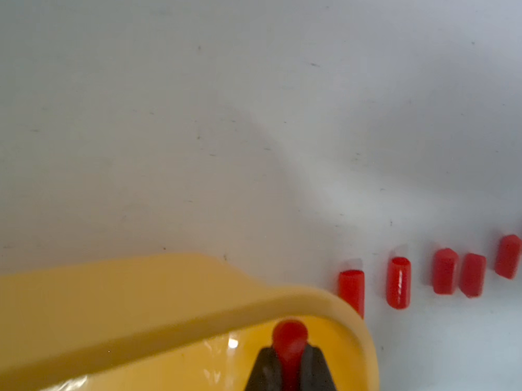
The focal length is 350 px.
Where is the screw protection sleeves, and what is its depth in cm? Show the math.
Position in the image: (398, 284)
Opposite edges: (397, 308), (400, 257)
Size in pixels = sqrt((400 - 397)^2 + (308 - 257)^2) = 51 px
Physical size: about 2.6 cm
Depth = focal length * physical size / size in pixels = 350 * 2.6 / 51 = 17.8 cm
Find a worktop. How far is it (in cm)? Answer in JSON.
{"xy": [125, 73], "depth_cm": 11.9}
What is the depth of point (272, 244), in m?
0.151
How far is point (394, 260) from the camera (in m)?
0.180
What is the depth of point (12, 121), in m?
0.108
